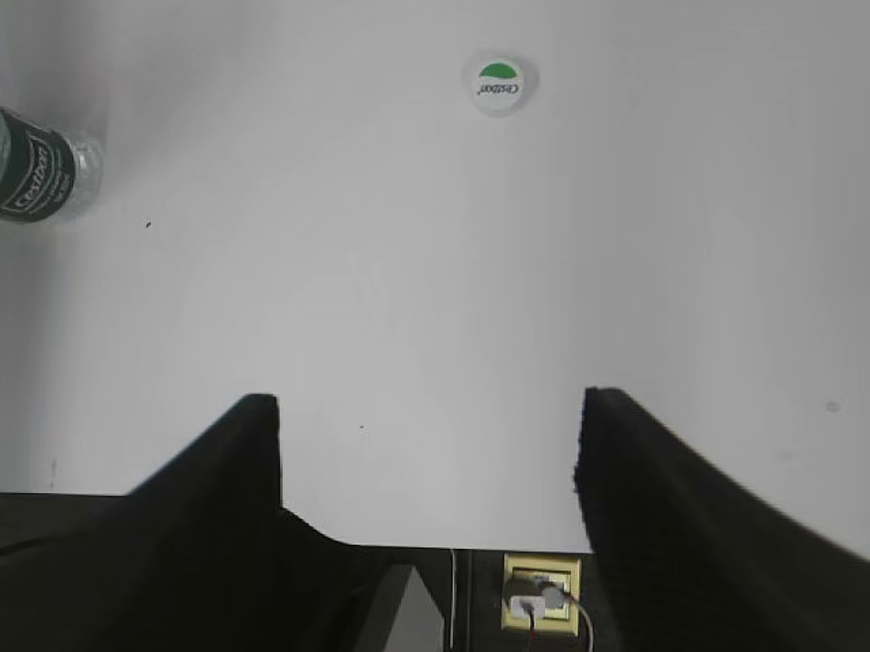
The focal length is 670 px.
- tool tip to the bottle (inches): 14
